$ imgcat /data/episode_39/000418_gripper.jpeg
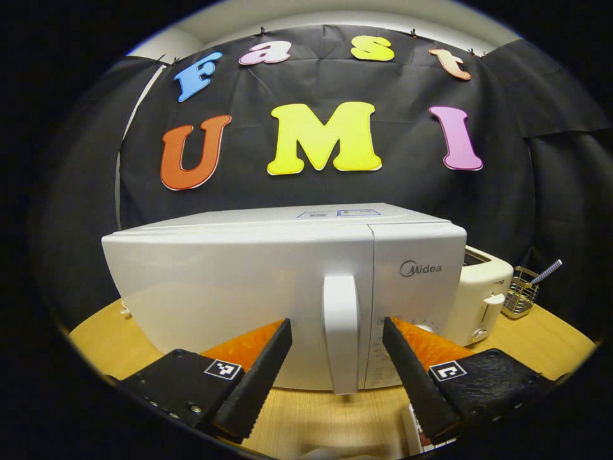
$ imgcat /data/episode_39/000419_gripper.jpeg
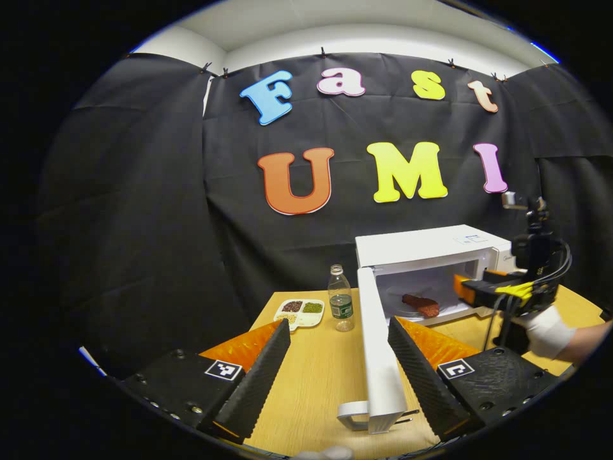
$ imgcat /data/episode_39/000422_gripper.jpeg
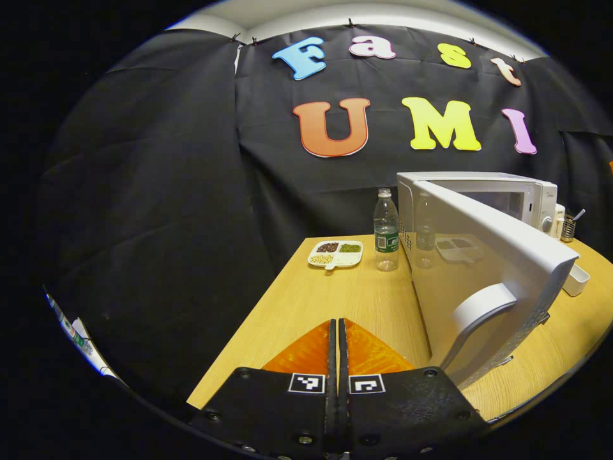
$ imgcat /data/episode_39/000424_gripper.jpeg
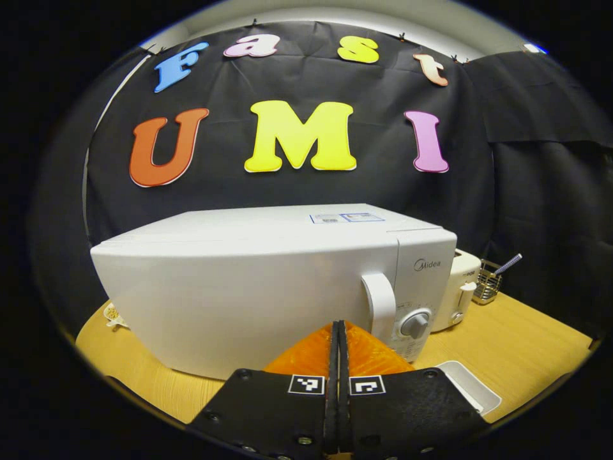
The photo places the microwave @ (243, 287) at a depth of 14.4cm.
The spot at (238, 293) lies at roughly 14.5cm from the camera.
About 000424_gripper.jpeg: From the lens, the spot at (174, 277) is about 13.7cm away.
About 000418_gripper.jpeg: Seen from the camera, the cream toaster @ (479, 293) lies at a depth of 17.7cm.
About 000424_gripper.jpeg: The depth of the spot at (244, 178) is 58.0cm.
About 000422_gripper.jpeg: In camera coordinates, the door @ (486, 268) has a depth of 9.9cm.
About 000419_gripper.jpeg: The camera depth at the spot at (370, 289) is 30.2cm.
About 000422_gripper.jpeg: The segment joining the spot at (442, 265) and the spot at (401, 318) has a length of 16.8cm.
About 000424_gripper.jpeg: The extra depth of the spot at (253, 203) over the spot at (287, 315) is 43.7cm.
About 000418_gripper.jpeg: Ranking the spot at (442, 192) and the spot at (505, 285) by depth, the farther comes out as the spot at (442, 192).
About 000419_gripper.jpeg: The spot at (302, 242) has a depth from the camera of 82.0cm.
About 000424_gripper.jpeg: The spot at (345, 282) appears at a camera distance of 15.0cm.
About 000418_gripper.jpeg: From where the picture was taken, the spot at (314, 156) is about 58.8cm away.
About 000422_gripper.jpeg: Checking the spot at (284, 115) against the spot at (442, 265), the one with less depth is the spot at (442, 265).
